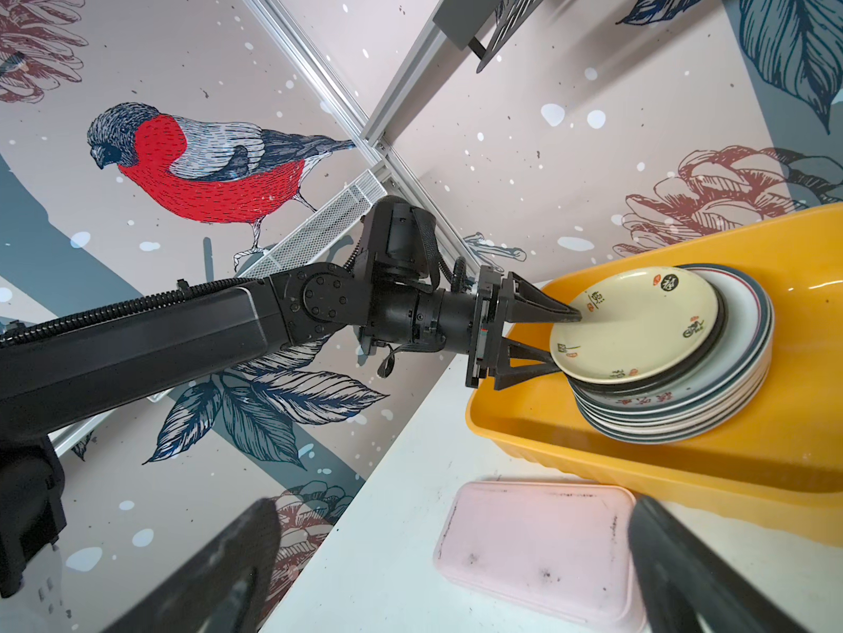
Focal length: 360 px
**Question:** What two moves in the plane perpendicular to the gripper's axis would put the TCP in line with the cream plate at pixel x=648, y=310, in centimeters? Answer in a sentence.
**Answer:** The in-plane displacement from the gripper axis to the cream plate at pixel x=648, y=310 amounts to 19.7 centimeters to the right and 7.2 centimeters down.

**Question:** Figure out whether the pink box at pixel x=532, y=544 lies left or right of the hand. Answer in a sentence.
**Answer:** Relative to the end effector, the pink box at pixel x=532, y=544 falls on the right.

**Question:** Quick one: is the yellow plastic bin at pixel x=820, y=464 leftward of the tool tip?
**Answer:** No

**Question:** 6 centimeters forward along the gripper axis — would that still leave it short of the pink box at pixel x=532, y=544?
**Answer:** Yes

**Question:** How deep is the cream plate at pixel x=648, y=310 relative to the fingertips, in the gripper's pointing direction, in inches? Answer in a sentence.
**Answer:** Along the tool axis, the cream plate at pixel x=648, y=310 sits beyond the tool tip by 10.0 inches.

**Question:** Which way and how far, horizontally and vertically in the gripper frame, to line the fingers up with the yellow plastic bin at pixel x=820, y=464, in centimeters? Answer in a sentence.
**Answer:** To line the gripper up with the yellow plastic bin at pixel x=820, y=464 in its own frame, it should move 24.1 centimeters to the right and 10.0 centimeters down.

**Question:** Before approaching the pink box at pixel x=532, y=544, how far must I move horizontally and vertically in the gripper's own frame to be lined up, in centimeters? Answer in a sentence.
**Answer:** In the gripper's frame, pointing the fingers straight at the pink box at pixel x=532, y=544 calls for a shift of 6.7 centimeters to the right and 21.0 centimeters down.

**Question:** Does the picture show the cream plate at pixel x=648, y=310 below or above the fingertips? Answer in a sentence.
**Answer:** The cream plate at pixel x=648, y=310 appears above the fingertips in the picture.

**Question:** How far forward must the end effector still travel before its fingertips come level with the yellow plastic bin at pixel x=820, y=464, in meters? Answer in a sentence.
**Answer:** The yellow plastic bin at pixel x=820, y=464 lies ahead of the gripper tips, along the gripper axis, by 0.100 meters.

